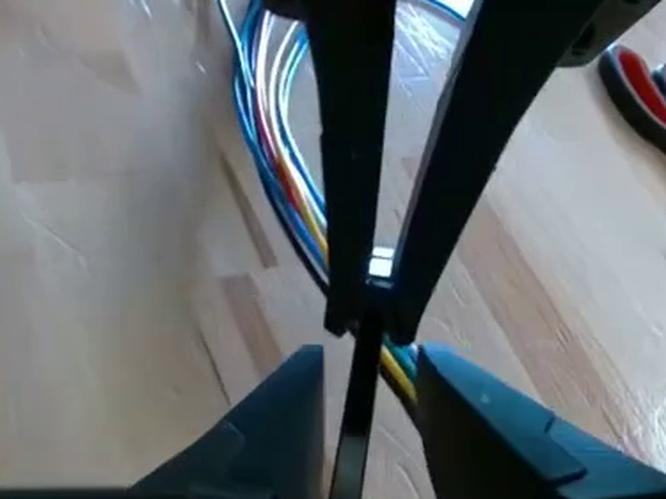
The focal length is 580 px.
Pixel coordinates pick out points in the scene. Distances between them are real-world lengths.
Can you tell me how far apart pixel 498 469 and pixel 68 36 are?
193 millimetres

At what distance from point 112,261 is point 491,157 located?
10.6cm

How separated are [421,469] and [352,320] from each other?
0.221 ft

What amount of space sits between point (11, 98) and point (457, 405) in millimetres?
161

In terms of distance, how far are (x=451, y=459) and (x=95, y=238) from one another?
0.115 metres

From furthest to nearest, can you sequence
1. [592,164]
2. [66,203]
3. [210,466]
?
[592,164], [66,203], [210,466]

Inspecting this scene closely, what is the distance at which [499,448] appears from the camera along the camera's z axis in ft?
0.226

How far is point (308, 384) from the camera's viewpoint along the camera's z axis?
8.4 cm

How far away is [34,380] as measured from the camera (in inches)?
5.16

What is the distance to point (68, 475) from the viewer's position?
12.3cm

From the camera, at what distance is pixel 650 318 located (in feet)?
0.739

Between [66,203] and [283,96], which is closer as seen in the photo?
[66,203]

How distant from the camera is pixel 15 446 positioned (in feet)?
0.401

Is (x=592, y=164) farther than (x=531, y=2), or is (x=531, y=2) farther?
(x=592, y=164)

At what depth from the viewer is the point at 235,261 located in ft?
0.557

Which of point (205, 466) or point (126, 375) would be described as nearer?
point (205, 466)

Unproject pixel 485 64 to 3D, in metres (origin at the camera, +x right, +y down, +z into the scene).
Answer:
(0.024, -0.030, 0.094)

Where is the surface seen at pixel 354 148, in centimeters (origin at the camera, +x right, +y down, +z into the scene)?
(0.4, -1.7, 9.8)

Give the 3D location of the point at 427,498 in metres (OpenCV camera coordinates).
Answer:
(0.025, 0.066, 0.150)

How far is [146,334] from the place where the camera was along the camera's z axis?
0.483 ft

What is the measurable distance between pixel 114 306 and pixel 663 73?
12.90 inches

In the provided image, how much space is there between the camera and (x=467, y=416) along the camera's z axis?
79 millimetres

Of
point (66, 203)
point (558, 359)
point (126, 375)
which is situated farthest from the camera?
point (558, 359)
